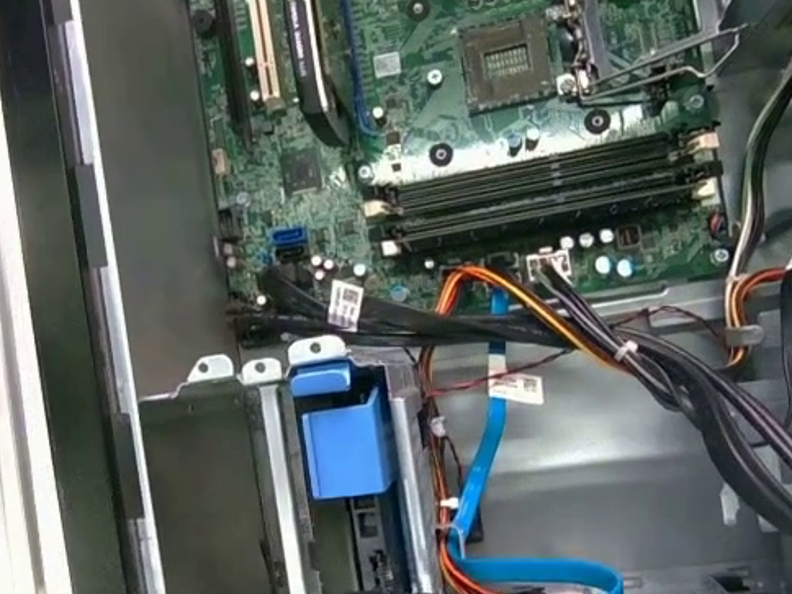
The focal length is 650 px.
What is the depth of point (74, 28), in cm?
19.8
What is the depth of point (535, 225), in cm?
30.1
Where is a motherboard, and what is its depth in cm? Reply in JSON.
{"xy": [411, 126], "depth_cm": 32.8}
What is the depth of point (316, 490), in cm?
19.3
